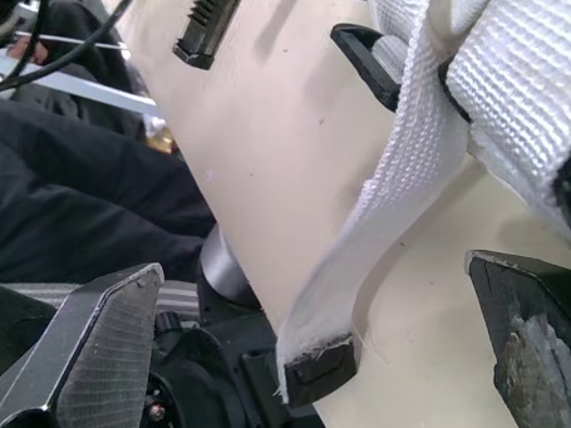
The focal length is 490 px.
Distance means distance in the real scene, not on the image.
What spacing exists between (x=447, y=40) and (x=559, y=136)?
2.2 centimetres

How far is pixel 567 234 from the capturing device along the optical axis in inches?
2.59

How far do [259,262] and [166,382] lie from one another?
0.366 ft

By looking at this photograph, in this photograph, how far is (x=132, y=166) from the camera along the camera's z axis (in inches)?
32.24

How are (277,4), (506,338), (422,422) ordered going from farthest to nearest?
1. (277,4)
2. (422,422)
3. (506,338)

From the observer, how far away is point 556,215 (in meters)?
0.065

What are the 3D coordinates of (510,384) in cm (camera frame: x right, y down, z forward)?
(3.9, 3.0, 8.4)

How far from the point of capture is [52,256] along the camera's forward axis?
2.020 feet

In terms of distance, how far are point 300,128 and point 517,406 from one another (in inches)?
5.20

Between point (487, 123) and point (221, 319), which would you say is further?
point (221, 319)

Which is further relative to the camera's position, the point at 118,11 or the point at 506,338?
the point at 118,11

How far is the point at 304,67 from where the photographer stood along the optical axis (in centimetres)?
19.3

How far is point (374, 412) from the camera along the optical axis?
153 mm

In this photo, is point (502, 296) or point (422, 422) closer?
point (502, 296)

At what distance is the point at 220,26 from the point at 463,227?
0.353 feet

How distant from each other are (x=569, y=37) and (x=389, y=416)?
0.122 meters

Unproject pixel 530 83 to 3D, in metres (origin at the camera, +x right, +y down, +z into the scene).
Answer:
(0.032, -0.017, 0.064)

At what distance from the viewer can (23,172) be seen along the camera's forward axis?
63.9 cm

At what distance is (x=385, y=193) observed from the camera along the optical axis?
9.4 cm

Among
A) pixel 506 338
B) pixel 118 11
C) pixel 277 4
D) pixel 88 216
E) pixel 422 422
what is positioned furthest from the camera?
pixel 88 216

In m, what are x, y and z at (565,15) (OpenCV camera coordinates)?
(0.035, -0.025, 0.062)

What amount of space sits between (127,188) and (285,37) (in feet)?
2.154

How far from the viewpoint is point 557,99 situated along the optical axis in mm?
62
